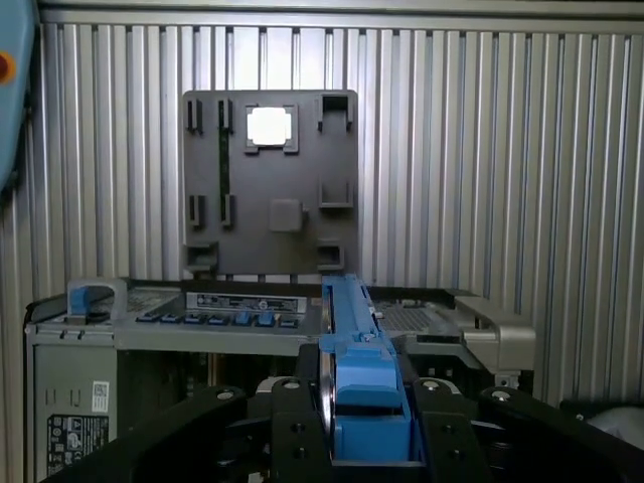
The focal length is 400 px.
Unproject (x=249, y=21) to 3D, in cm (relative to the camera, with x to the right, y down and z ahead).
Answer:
(-8.7, -26.4, 46.3)

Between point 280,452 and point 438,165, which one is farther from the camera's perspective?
point 438,165

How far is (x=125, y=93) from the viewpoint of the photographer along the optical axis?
468mm

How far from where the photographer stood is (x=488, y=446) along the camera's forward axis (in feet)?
0.353

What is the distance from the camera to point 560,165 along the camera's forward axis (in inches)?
18.66

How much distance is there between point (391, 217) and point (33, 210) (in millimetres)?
437

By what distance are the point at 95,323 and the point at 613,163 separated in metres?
0.583

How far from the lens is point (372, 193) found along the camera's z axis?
0.476 m

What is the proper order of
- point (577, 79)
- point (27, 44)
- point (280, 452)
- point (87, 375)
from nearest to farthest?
point (280, 452) < point (87, 375) < point (27, 44) < point (577, 79)

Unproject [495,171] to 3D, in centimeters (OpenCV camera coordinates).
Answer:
(20.6, -8.9, 47.3)

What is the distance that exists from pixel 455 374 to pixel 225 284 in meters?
0.287

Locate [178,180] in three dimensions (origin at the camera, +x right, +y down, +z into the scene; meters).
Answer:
(-0.173, -0.079, 0.476)

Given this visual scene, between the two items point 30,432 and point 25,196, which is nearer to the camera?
point 30,432

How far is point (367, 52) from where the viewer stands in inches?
18.30

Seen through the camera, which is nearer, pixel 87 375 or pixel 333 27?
pixel 87 375

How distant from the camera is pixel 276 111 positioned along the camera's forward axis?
45.1 cm

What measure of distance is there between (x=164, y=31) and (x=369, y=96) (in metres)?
0.255

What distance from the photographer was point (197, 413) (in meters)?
0.097

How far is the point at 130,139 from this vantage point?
1.550 ft

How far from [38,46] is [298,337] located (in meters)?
0.465

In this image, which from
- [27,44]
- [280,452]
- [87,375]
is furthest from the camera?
[27,44]

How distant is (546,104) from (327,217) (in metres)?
0.294

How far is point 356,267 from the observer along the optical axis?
0.478 metres
